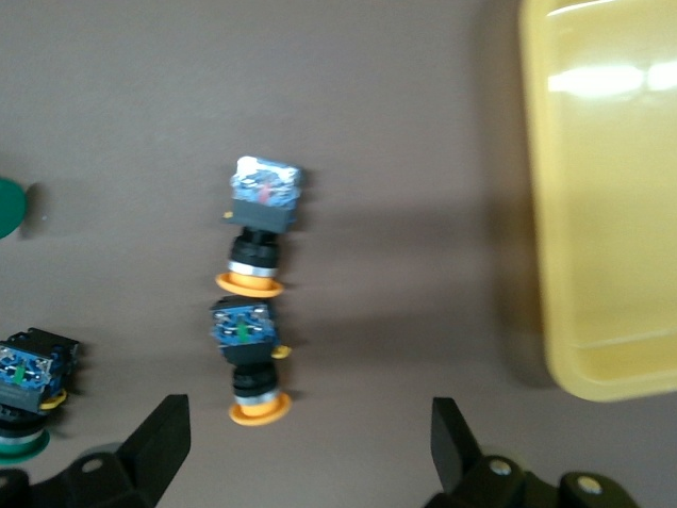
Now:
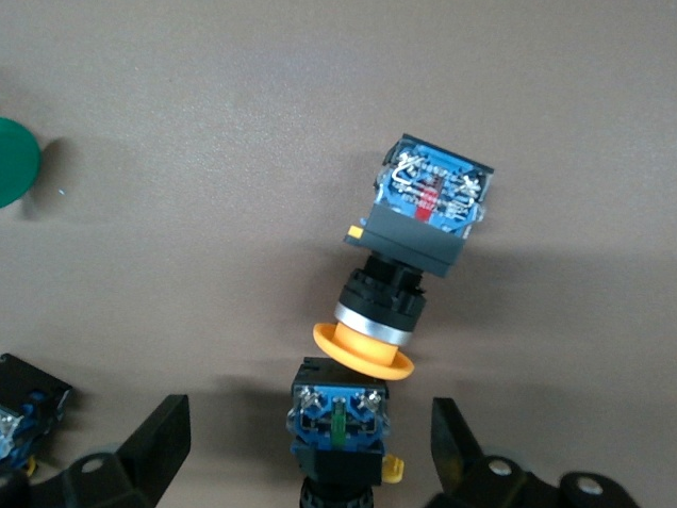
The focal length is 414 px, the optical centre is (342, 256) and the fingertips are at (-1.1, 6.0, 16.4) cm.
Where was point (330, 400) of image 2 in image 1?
[235, 316]
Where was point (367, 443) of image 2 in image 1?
[261, 337]
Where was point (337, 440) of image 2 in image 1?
[243, 338]
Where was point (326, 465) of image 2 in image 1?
[240, 354]
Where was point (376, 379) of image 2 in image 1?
[261, 299]
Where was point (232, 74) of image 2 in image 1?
[140, 124]
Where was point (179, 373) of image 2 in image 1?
[145, 320]
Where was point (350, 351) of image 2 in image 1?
[242, 286]
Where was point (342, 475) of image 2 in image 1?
[249, 358]
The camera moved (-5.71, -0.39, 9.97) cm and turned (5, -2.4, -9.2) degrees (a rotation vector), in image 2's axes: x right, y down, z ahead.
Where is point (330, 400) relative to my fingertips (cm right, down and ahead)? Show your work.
Same point in image 1: (235, 316)
Lens distortion: small
Without the rotation = (235, 316) rotated by (-5, 2.4, 9.2) degrees = (241, 336)
Disparity in x = 241 - 330 = -89 px
Pixels from centre = 241 - 342 = -101 px
Depth = (focal length * move right - pixels from centre * move ahead) / disparity = (414 * (-5.71) - (-101) * 9.97) / (-89) = (-2363.94 - (-1006.97)) / (-89) = -1356.97 / (-89) = 15.2 cm
Right of the camera = (x - centre x) * depth / focal length = (330 - 342) * 15.2 / 414 = -0.4 cm
Down from the camera = (y - centre y) * depth / focal length = (400 - 256) * 15.2 / 414 = 5.3 cm
From the fingertips = (right, down, depth) - fingertips = (-0.4, 5.3, 15.2) - (-1.1, 6.0, 16.4) = (0.7, -0.7, -1.2) cm
Between the fingers? yes
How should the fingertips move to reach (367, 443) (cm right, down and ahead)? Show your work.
Same point in image 1: (261, 337)
Lens distortion: small
Without the rotation = (261, 337) rotated by (-5, 2.4, 9.2) degrees = (262, 361)
Disparity in x = 262 - 367 = -105 px
Pixels from centre = 262 - 342 = -80 px
Depth = (focal length * move right - pixels from centre * move ahead) / disparity = (414 * (-5.71) - (-80) * 9.97) / (-105) = (-2363.94 - (-797.6)) / (-105) = -1566.34 / (-105) = 14.9 cm
Right of the camera = (x - centre x) * depth / focal length = (367 - 342) * 14.9 / 414 = 0.9 cm
Down from the camera = (y - centre y) * depth / focal length = (443 - 256) * 14.9 / 414 = 6.7 cm
From the fingertips = (right, down, depth) - fingertips = (0.9, 6.7, 14.9) - (-1.1, 6.0, 16.4) = (2.0, 0.7, -1.5) cm
Between the fingers? yes
